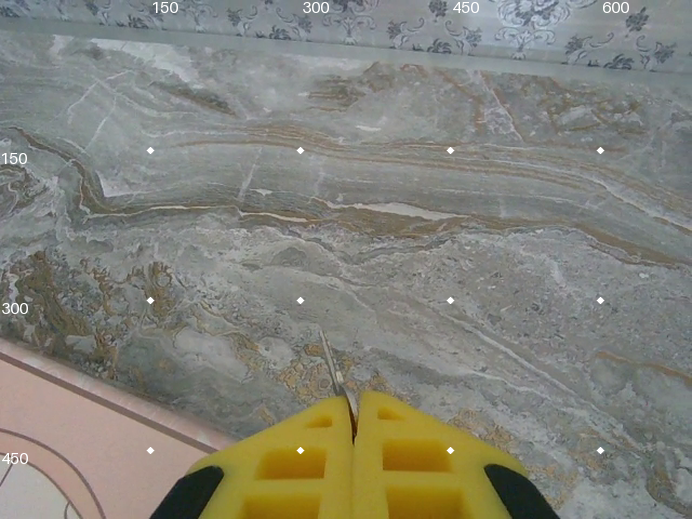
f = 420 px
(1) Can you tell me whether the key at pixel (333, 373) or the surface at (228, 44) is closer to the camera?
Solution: The key at pixel (333, 373), I think.
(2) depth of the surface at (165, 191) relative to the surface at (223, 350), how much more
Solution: Around 4.1 centimetres deeper.
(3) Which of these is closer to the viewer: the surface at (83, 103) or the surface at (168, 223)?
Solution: It looks like the surface at (168, 223) is nearer.
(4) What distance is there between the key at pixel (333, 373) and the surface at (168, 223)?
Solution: It's about 12.0 centimetres.
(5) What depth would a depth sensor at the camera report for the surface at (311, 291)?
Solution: It's about 20.1 centimetres away.
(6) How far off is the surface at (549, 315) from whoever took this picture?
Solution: I'd estimate 18.9 centimetres.
